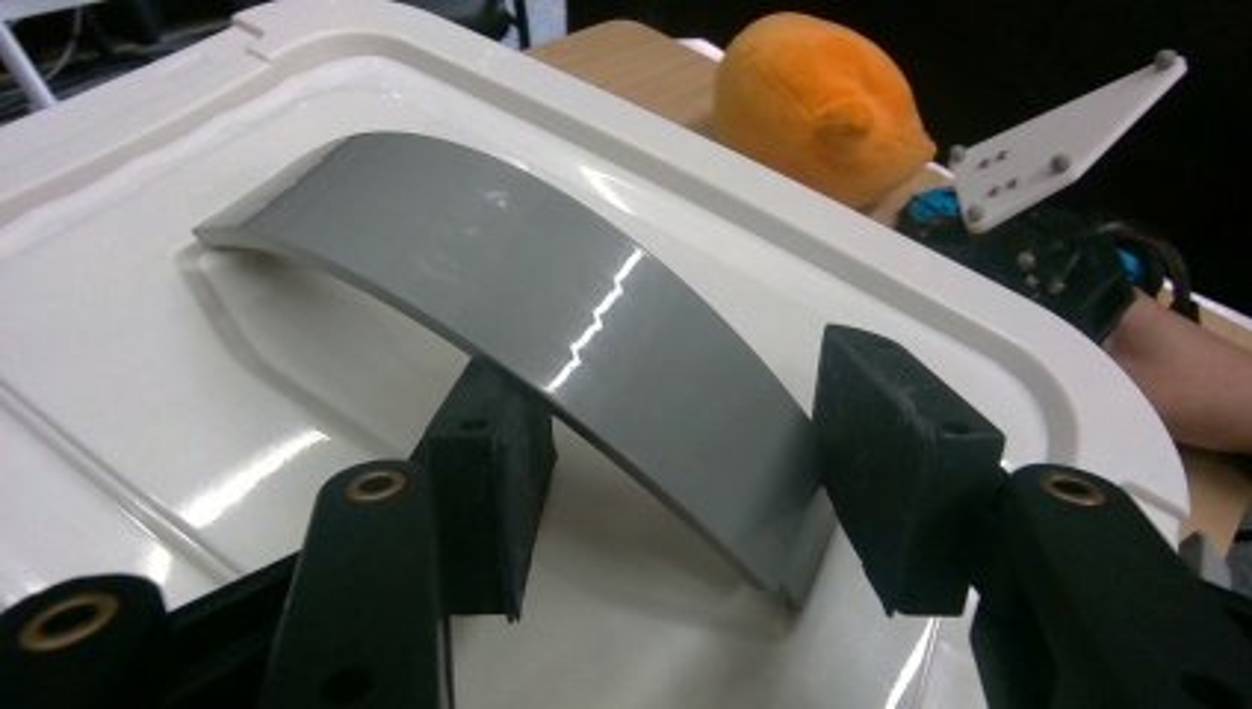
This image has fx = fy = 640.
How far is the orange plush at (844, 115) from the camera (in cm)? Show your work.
Actual size ~ 14.4 cm
Endpoints: (724, 56), (928, 156)
Apparent size = sqrt((928 - 724)**2 + (156 - 56)**2) = 227 px
Distance = focal length * actual size / apparent size = 640 * 14.4 / 227 = 40.6 cm
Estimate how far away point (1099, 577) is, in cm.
5.7
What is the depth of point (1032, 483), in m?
0.07
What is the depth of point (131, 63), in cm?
166.2
